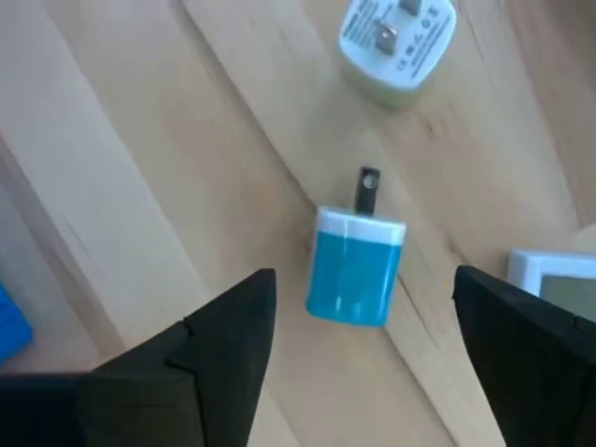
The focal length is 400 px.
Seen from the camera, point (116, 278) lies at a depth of 0.176 m.
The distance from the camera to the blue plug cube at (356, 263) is 0.129 m.
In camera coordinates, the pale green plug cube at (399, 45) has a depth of 0.113 m.
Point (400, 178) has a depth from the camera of 0.151 m.
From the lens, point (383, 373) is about 0.161 m away.
